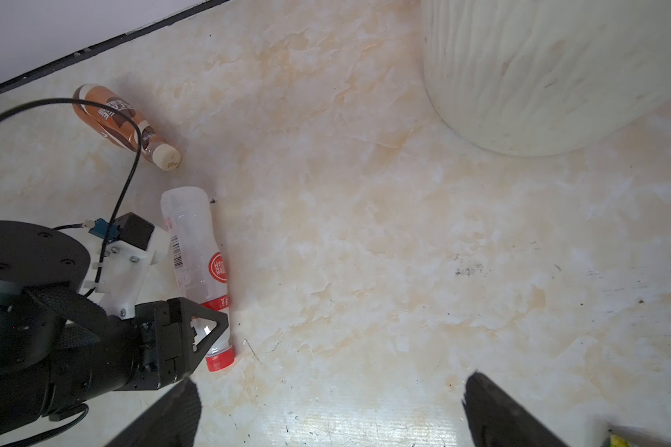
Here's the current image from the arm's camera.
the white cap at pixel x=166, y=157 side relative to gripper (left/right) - Left
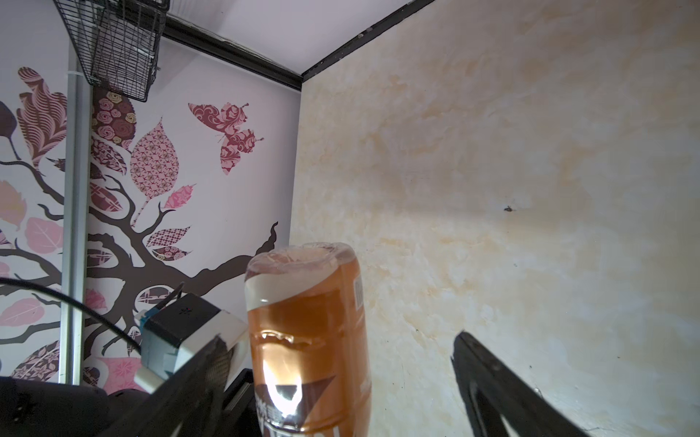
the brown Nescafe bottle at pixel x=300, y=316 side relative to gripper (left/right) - Left
